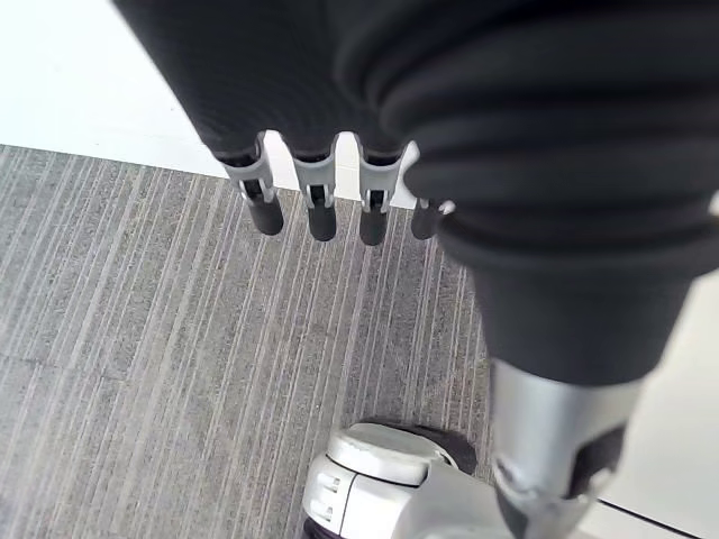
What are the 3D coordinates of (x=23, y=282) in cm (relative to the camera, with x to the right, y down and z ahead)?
(-67.8, 1.1, 65.7)

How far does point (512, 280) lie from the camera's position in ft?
0.213

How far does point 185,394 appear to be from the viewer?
597mm

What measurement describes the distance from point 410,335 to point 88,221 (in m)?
0.693

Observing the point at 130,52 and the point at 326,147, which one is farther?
the point at 130,52

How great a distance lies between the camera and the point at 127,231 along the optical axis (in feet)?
2.265

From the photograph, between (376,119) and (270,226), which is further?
(270,226)

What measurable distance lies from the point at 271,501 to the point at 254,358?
0.231 m

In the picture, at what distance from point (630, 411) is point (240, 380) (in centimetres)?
62.0

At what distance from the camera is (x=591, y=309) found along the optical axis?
0.063 metres

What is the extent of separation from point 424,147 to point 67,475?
0.788 metres

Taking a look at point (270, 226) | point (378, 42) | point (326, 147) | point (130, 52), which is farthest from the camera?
point (130, 52)

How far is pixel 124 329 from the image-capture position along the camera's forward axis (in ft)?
2.070

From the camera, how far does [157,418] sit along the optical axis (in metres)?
0.585

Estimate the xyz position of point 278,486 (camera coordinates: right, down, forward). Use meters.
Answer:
(-0.150, 0.343, 0.555)

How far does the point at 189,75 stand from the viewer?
0.236 feet

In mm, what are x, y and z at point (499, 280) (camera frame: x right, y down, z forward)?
(25, 1, 66)

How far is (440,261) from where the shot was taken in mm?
672

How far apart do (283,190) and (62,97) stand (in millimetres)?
417

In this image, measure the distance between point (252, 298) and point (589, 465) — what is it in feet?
2.073

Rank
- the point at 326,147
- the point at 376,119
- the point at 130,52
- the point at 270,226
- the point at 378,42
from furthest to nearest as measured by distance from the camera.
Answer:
1. the point at 130,52
2. the point at 270,226
3. the point at 326,147
4. the point at 376,119
5. the point at 378,42

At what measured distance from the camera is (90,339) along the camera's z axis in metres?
0.625
